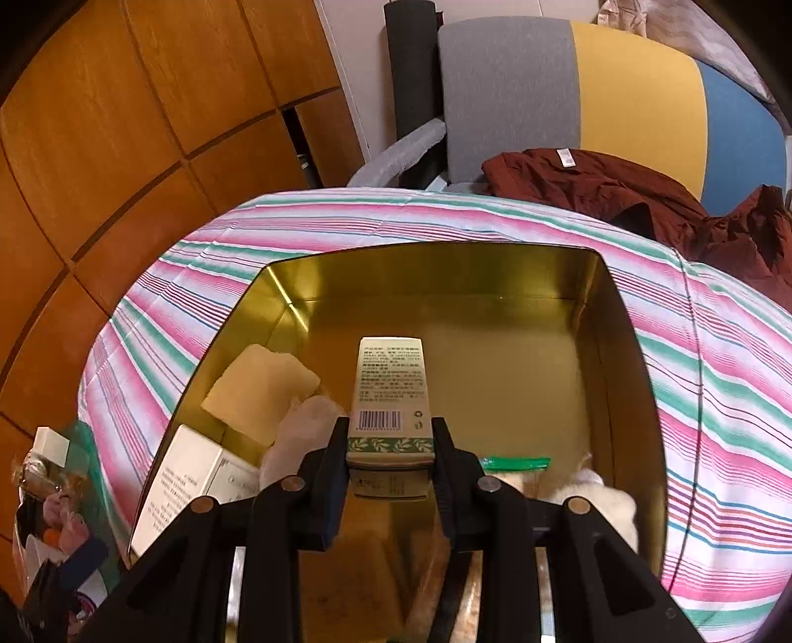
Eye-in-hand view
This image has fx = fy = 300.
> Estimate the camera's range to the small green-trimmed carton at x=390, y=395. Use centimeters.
Approximately 11.8 cm.
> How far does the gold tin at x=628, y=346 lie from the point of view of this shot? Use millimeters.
129 mm, roughly.
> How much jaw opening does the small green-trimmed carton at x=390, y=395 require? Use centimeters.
About 3.0 cm, judging by the image.
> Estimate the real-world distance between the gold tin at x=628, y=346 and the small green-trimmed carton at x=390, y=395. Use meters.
0.133 m or so.
